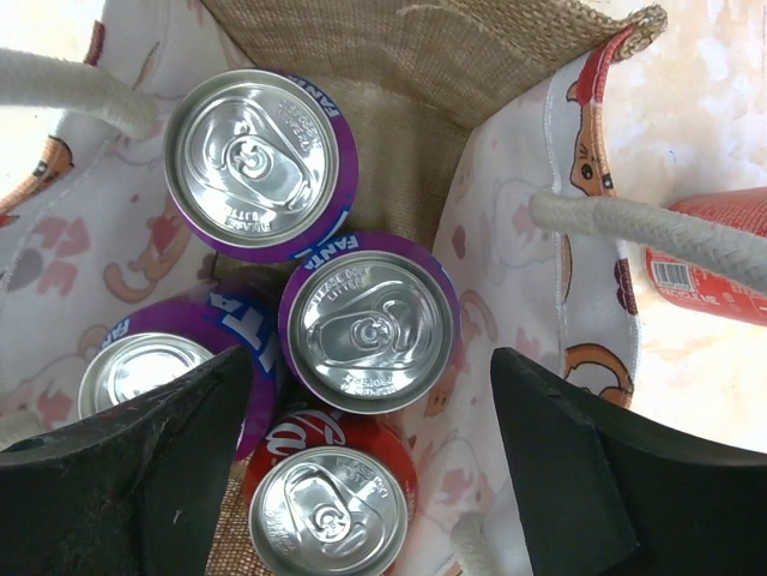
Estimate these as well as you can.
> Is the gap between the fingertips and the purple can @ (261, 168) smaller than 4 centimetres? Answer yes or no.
no
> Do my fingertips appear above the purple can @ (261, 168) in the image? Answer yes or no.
no
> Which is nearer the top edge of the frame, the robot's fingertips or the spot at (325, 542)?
the robot's fingertips
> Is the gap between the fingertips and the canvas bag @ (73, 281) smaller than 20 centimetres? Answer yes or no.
yes
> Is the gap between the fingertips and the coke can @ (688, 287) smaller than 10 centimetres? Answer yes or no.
no
